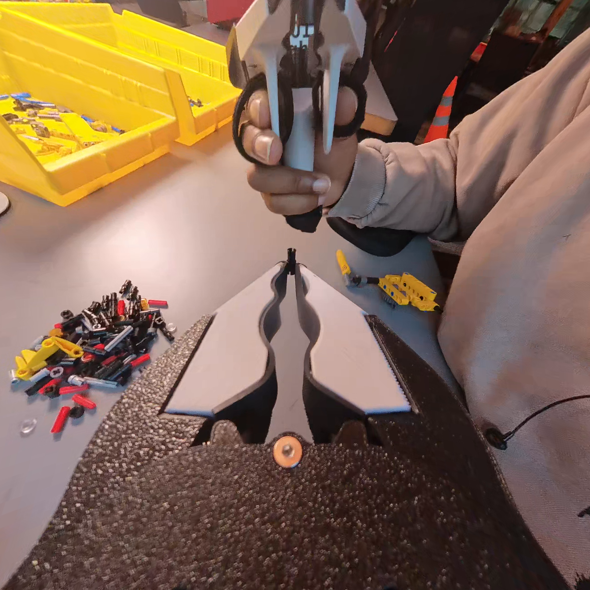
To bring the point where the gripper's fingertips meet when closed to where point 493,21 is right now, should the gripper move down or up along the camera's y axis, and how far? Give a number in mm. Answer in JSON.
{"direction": "up", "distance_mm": 784}

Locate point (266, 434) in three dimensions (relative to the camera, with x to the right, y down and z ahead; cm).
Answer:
(-2.2, 10.6, 18.9)

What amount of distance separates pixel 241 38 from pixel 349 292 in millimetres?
234

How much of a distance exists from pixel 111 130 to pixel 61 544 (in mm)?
519

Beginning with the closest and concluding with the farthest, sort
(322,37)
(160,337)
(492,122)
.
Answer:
1. (322,37)
2. (160,337)
3. (492,122)

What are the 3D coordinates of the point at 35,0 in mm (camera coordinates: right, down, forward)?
(-399, -453, 381)

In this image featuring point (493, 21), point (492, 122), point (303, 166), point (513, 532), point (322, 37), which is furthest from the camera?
point (493, 21)

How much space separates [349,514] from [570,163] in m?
0.288

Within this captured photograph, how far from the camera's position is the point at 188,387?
0.227 feet

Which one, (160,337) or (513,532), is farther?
(160,337)

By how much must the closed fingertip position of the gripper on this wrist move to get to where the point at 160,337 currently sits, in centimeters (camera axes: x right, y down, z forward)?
(-11.8, 5.2, 6.4)

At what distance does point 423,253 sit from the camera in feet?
1.236

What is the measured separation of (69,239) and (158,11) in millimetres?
767

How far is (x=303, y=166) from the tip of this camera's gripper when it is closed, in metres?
0.094

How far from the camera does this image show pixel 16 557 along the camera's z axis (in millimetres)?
130

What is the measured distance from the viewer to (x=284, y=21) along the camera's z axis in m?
0.096

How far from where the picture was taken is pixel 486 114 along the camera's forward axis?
299mm

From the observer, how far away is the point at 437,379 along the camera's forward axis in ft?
0.238

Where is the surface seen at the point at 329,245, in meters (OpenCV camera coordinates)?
(0.047, -0.068, 0.342)

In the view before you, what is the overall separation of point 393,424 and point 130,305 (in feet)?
0.771

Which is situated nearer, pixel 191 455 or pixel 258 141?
pixel 191 455

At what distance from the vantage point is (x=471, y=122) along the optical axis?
12.35 inches

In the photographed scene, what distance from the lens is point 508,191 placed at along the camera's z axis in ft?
0.789

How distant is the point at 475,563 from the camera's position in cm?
3.9

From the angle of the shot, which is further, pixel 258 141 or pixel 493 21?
pixel 493 21

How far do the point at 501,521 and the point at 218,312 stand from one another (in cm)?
9.4

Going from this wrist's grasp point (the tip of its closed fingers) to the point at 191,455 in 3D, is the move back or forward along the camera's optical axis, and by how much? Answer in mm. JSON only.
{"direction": "back", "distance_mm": 101}
